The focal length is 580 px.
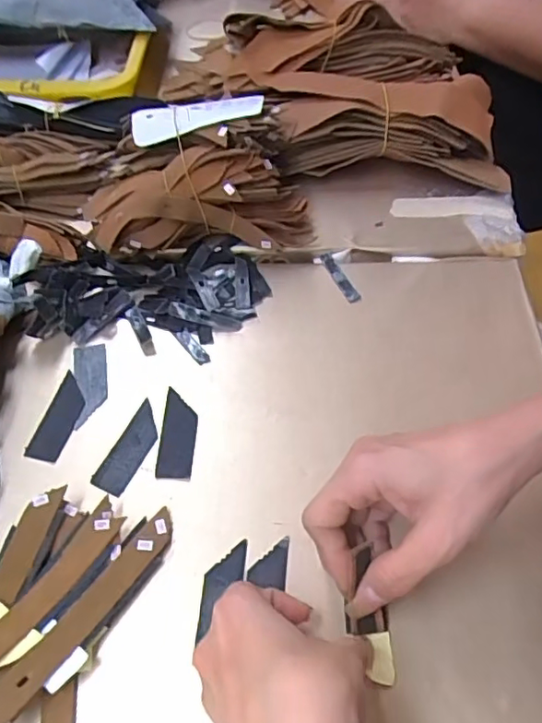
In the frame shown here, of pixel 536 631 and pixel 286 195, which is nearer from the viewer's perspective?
pixel 536 631

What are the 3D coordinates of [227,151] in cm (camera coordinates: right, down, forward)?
(-3.2, -15.3, 42.5)

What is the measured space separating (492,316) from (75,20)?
1.636ft

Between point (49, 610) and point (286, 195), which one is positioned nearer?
point (49, 610)

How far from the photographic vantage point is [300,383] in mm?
408

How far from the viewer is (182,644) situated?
1.016ft

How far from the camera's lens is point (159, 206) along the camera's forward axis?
42.4 centimetres

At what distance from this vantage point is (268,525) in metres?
0.348

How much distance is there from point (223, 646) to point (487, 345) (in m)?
0.283

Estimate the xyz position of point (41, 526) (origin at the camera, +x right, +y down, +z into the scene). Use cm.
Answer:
(-13.1, 9.4, 33.0)

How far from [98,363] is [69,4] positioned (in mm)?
399

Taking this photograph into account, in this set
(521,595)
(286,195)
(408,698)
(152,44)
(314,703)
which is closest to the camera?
(314,703)

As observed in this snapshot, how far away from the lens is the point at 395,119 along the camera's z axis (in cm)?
49.6

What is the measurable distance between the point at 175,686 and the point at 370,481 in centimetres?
14.6

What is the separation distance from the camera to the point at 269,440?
0.384 m

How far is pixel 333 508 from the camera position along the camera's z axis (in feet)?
0.972

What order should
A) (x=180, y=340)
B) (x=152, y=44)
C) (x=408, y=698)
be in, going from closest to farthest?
(x=408, y=698) → (x=180, y=340) → (x=152, y=44)

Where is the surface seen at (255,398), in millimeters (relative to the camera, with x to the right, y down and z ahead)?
(-10, 26, 400)

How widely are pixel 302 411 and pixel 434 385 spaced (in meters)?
0.096

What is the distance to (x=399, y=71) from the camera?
0.535m

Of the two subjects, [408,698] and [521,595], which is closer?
[408,698]

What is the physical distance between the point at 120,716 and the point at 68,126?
18.35 inches

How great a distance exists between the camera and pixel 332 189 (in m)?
0.515
